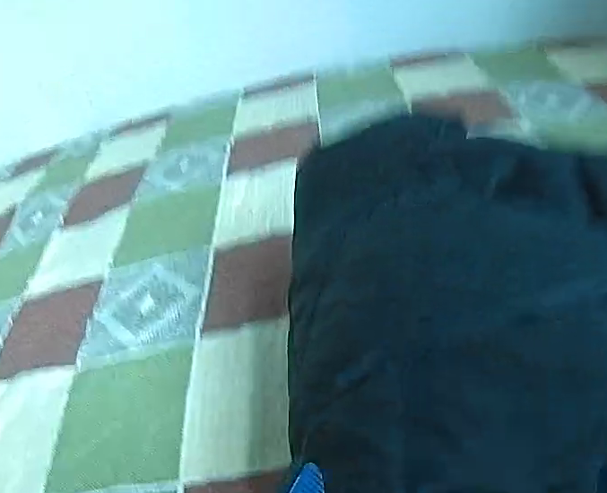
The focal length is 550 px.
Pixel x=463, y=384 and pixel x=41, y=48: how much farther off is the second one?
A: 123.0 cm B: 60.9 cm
B
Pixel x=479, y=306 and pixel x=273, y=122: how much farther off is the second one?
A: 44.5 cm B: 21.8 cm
A
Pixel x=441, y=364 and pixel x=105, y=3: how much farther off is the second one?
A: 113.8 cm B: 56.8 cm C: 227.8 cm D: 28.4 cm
B
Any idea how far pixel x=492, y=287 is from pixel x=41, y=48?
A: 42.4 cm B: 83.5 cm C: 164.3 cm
B
